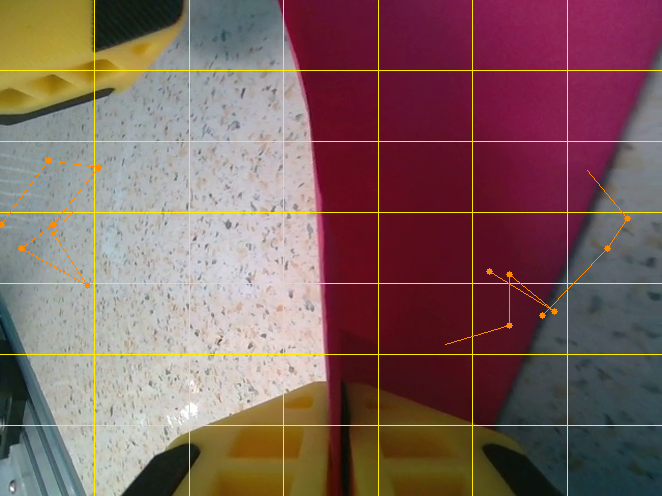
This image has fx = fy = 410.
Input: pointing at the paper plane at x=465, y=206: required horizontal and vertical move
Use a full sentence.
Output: Along its own axes, the gripper should go toward the paper plane at x=465, y=206 by 2.8 cm to the right and 4.2 cm up.
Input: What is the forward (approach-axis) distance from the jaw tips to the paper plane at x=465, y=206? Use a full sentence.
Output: Measured along the approach axis, the fingertips are short of the paper plane at x=465, y=206 by 1.5 cm.
